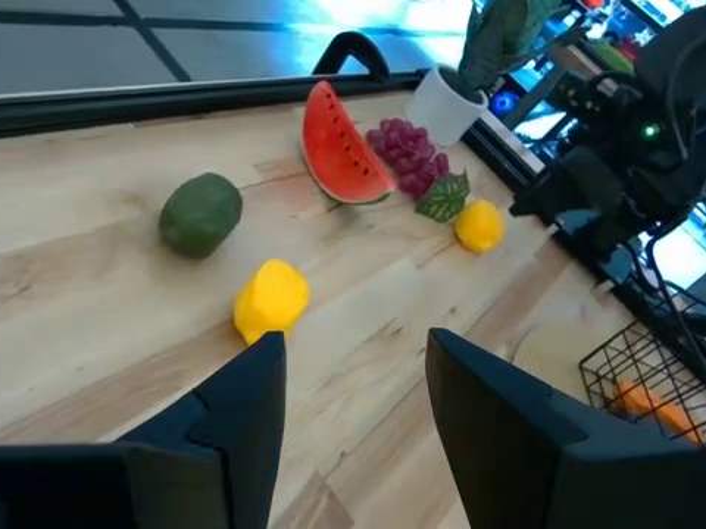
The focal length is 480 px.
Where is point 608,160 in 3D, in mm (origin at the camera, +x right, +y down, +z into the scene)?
(228, -93, 448)

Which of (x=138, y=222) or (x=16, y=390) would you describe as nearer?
(x=16, y=390)

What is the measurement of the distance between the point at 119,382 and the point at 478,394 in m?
0.254

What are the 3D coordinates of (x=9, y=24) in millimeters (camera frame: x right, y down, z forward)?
(-1230, -863, 1596)

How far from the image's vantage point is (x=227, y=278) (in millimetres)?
359

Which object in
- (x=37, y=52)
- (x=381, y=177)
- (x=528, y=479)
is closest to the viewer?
(x=528, y=479)

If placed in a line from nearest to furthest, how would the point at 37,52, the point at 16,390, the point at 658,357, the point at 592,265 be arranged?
1. the point at 16,390
2. the point at 658,357
3. the point at 592,265
4. the point at 37,52

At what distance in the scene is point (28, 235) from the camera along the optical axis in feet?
0.959

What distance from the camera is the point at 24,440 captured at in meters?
0.229

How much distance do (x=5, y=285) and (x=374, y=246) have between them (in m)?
0.316

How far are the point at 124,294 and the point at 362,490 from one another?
20.6 cm

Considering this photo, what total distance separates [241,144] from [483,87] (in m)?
0.373

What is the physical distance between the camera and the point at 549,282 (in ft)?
2.070

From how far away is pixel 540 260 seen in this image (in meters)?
0.656

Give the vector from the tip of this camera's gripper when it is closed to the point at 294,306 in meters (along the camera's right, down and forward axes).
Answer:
(-0.041, 0.009, 0.216)

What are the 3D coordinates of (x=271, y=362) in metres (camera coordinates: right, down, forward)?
(-0.015, 0.018, 0.086)

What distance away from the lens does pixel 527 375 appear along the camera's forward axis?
83 mm

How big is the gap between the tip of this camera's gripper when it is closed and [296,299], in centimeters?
22.2

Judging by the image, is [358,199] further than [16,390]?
Yes

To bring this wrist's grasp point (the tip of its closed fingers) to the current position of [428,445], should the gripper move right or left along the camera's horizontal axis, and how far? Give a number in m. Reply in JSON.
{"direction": "right", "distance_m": 0.057}

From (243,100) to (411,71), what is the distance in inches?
13.93

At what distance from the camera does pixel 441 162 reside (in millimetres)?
575

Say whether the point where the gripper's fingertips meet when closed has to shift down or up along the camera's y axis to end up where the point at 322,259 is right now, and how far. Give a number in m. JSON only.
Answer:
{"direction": "up", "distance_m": 0.025}

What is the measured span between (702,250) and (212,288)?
3795 mm

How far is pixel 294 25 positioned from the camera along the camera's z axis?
2870mm

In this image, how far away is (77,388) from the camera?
25.6 centimetres

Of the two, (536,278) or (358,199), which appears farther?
(536,278)
